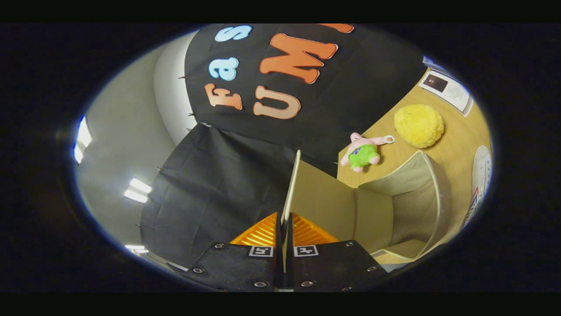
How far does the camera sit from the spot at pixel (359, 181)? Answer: The spot at pixel (359, 181) sits about 0.538 m away.
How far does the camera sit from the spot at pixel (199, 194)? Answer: The spot at pixel (199, 194) sits about 0.766 m away.
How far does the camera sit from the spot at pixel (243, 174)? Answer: The spot at pixel (243, 174) sits about 0.931 m away.
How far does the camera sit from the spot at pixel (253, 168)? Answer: The spot at pixel (253, 168) sits about 0.979 m away.
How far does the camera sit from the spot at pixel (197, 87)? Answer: The spot at pixel (197, 87) sits about 0.702 m away.
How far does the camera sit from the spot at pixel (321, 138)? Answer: The spot at pixel (321, 138) sits about 0.891 m away.
